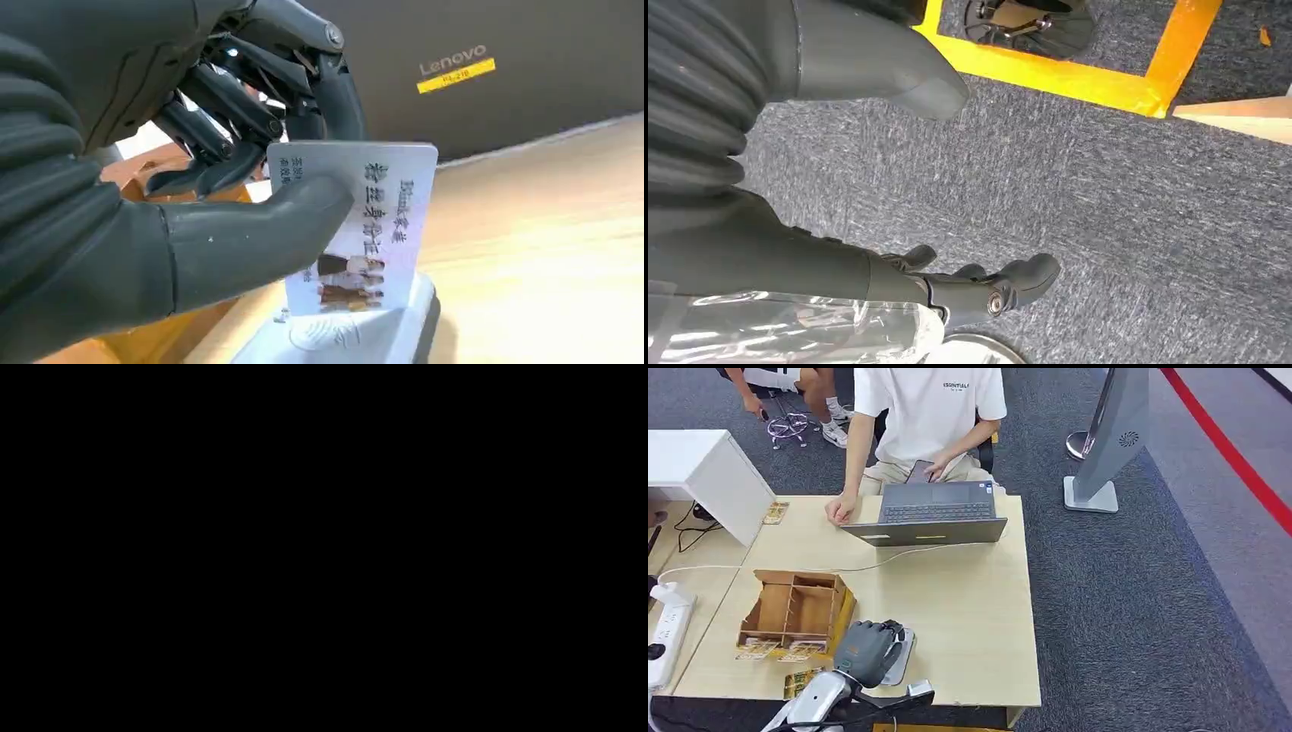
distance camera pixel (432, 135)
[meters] 0.344
